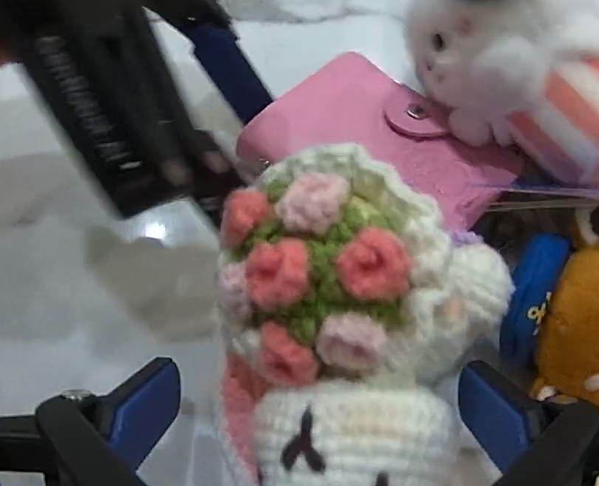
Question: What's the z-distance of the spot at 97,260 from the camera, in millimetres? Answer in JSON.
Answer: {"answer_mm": 219}

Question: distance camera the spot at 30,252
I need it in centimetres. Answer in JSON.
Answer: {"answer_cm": 22.2}

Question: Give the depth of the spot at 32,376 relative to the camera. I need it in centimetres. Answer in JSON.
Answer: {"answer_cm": 19.0}

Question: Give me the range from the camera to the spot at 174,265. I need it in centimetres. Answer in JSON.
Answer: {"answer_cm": 21.7}

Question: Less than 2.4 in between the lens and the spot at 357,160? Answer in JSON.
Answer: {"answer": false}

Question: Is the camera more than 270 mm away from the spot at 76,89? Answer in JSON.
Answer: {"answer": false}

